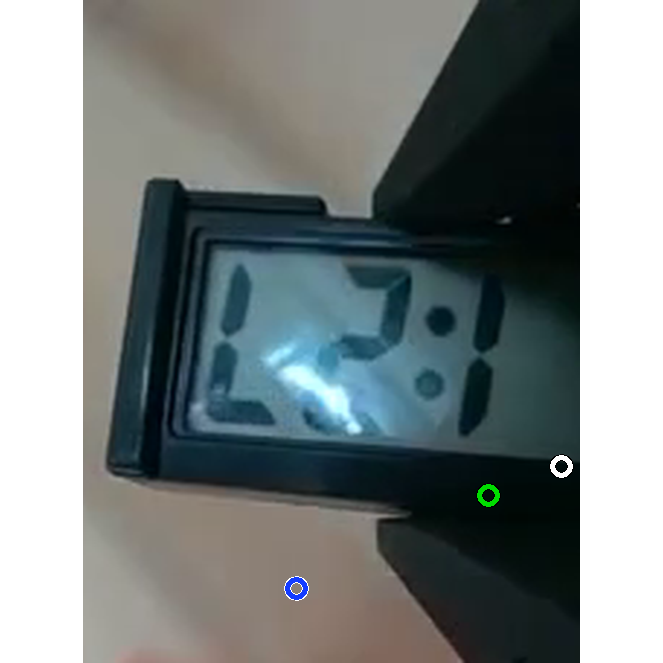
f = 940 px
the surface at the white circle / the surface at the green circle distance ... 0.8 cm
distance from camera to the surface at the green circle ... 9.9 cm
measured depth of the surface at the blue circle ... 22.9 cm
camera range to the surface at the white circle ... 9.9 cm
